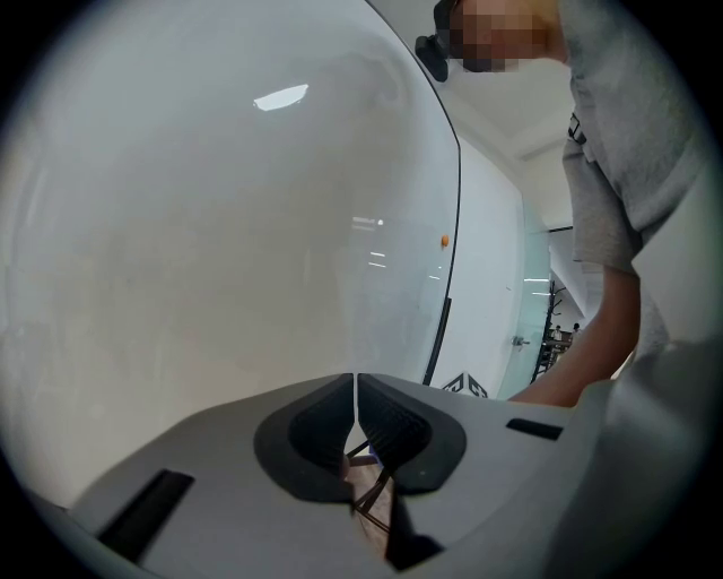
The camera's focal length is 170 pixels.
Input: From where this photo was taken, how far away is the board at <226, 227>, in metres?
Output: Roughly 0.088m.
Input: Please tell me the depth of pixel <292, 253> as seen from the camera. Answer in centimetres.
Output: Looks like 12.6cm.
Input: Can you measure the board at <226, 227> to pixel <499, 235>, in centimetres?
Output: Around 161.7cm, point to point.
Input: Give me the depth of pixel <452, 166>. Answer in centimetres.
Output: About 40.5cm from the camera.
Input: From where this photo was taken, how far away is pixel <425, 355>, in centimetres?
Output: I'd say 42.2cm.
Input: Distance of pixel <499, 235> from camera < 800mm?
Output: No
